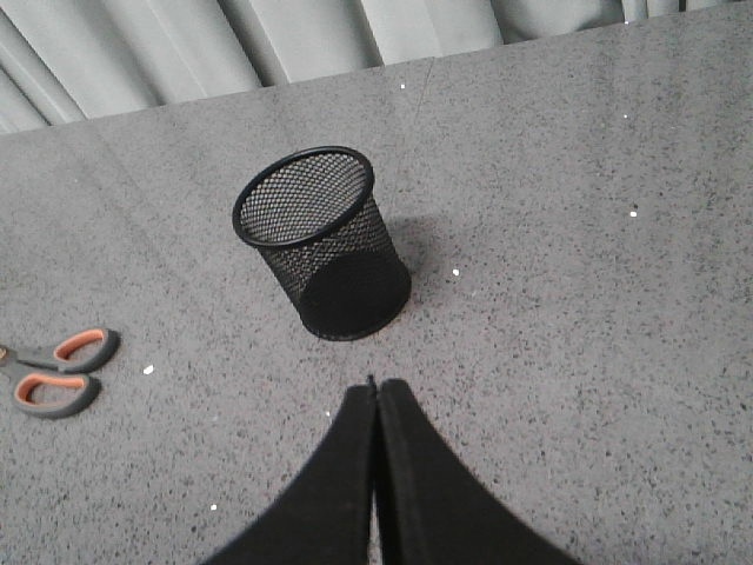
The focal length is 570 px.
Looking at the scissors @ (59,371) and the bucket @ (324,241), the one closer to the robot's fingers is the bucket.
